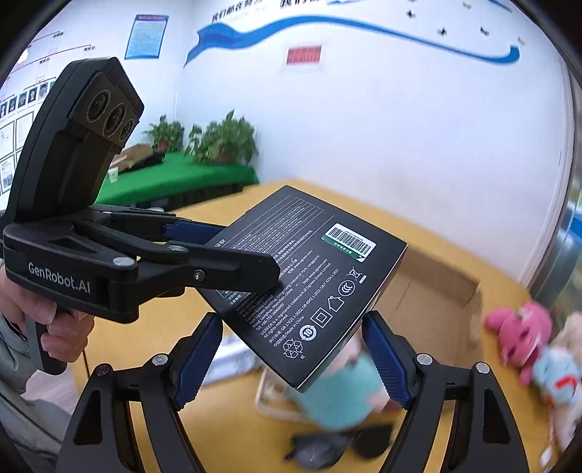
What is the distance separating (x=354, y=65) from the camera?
0.748m

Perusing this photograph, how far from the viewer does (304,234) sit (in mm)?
123

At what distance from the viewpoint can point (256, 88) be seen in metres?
1.119

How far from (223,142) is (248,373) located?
122.8cm

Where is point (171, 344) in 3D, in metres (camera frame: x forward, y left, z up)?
(0.278, 0.179, -0.138)

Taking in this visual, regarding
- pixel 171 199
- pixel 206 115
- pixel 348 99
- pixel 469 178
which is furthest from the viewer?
pixel 206 115

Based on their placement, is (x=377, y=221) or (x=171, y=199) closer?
(x=377, y=221)

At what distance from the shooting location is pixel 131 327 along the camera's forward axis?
0.283 m

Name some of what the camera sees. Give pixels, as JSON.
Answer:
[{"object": "teal-and-pink pouch", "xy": [338, 400]}]

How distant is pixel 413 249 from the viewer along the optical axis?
49.7 cm

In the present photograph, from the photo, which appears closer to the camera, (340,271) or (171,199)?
(340,271)

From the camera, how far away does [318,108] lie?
963 mm

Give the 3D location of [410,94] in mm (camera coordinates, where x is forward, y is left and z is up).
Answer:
(674, -504, 668)

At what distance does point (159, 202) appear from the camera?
40.83 inches

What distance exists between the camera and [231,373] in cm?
25.3

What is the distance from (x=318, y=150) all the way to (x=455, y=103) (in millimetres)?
729

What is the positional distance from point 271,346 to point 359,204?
97.4cm

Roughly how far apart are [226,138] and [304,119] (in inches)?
18.37
